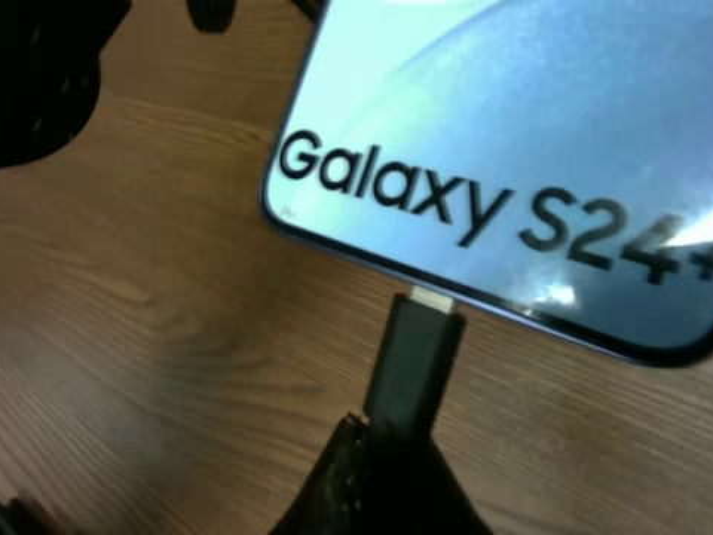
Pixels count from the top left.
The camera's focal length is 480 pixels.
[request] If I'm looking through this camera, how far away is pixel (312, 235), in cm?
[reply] 8.1
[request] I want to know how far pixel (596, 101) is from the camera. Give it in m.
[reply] 0.061
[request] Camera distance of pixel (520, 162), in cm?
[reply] 6.5
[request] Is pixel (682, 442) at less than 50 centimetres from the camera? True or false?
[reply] True.
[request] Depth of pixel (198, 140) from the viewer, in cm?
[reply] 43.1
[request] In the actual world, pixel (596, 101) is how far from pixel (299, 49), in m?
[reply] 0.380
